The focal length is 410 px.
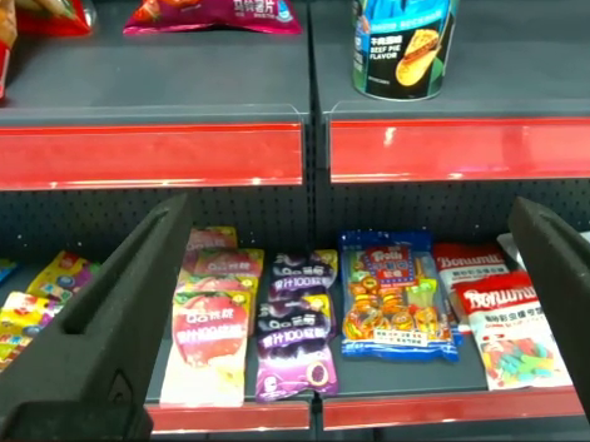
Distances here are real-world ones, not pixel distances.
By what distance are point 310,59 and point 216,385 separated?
0.426m

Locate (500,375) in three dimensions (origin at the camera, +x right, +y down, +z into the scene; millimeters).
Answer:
(285, 213, 534)

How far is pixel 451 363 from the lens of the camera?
0.554 meters

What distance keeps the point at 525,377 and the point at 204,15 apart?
0.588m

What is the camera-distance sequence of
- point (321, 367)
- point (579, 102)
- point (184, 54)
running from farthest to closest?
1. point (321, 367)
2. point (184, 54)
3. point (579, 102)

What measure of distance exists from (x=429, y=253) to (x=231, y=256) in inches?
13.33

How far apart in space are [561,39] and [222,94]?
0.318 m

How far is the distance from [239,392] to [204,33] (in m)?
0.435

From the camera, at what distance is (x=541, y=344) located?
1.783ft

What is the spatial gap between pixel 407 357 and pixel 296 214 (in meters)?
0.293

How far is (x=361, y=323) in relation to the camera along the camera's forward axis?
57.5cm

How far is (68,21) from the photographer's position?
0.405 m

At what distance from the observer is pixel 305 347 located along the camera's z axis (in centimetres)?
57.1

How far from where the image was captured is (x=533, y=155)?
25.3 cm

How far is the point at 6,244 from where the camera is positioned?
743 mm

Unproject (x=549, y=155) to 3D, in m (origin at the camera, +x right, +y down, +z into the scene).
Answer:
(0.167, -0.043, 0.253)

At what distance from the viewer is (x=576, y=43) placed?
35.3 cm

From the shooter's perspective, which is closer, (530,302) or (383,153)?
(383,153)

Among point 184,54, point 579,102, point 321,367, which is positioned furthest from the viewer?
point 321,367

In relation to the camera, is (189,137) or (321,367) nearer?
(189,137)

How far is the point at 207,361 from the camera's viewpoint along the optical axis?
56.1 cm

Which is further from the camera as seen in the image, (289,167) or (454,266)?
(454,266)

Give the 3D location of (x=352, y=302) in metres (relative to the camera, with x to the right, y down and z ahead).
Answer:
(0.088, 0.123, 0.603)
